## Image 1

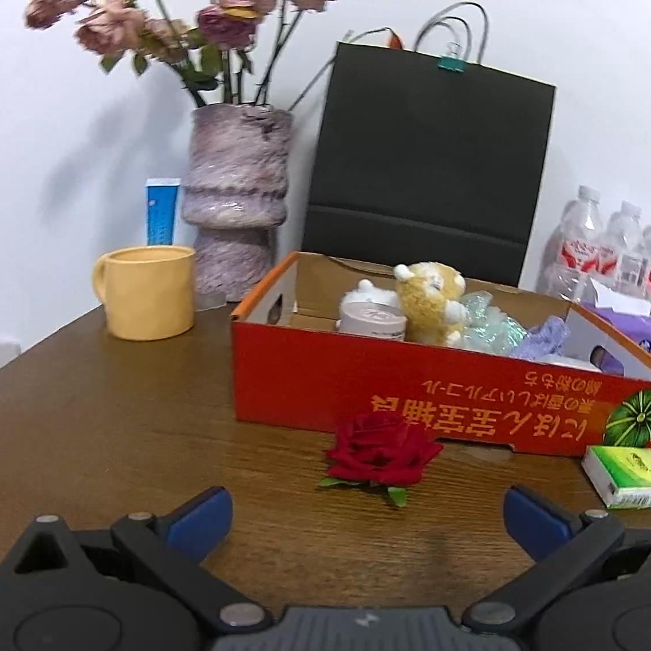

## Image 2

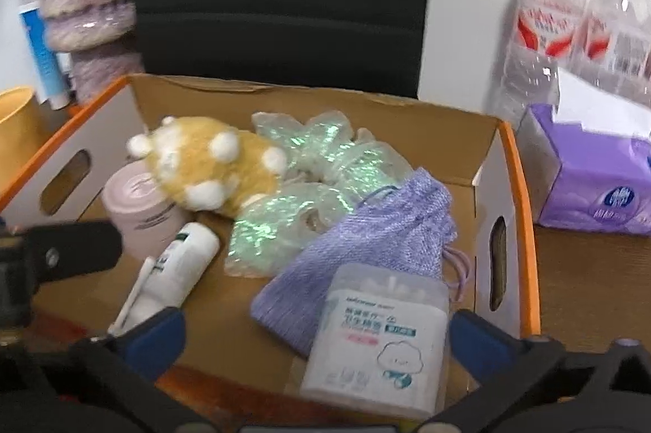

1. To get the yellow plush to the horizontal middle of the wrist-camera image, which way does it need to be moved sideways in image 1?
left
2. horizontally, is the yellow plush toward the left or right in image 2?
left
